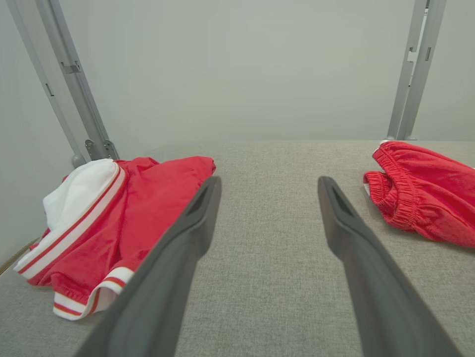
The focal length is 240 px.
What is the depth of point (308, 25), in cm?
64.1
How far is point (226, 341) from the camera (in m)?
0.183
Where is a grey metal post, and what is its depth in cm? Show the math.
Position in the image: (421, 56)
Endpoints: (402, 66), (428, 72)
Span in pixels = √((428 - 402)² + (72 - 66)²) = 27 px
Real span ≈ 7.6 cm
Distance = focal length · real span / span in pixels = 240 · 7.6 / 27 = 67.6 cm
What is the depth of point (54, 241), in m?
0.229
